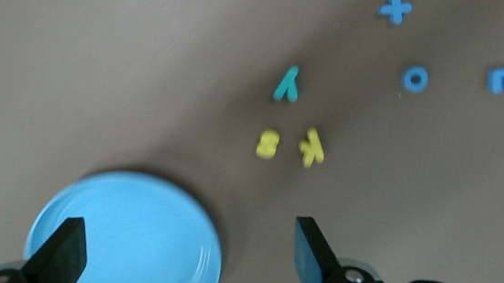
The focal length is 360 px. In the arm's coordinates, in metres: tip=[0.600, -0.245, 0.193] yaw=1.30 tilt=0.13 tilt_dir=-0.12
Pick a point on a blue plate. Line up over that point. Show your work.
Blue plate: pixel (152, 240)
Spot straight below the gripper: (199, 110)
Offset right in the picture ≈ -0.053 m
Offset up in the picture ≈ -0.137 m
Picture right, in the arm's axes = (cos(yaw), sin(yaw)) = (cos(1.30), sin(1.30)) = (0.267, 0.964)
Picture up, in the arm's axes = (-sin(yaw), cos(yaw)) = (-0.964, 0.267)
Move = offset right × picture right + offset up × picture up = -0.053 × (0.267, 0.964) + (-0.137) × (-0.964, 0.267) = (0.118, -0.088) m
Goal = tip + move = (0.600, -0.245) + (0.118, -0.088) = (0.718, -0.333) m
Length of the move = √(0.118² + (-0.088)²) = 0.147 m
Already lined up (within 0.02 m)? 0.147 ≥ 0.02, so no
